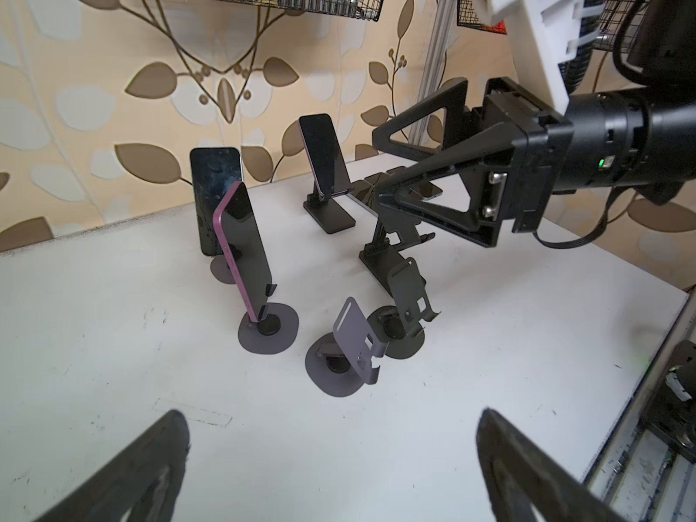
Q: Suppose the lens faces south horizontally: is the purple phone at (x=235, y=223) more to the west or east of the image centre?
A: east
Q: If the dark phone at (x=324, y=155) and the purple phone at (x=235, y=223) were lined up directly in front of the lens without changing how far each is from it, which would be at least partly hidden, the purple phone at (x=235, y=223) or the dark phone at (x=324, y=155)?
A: the dark phone
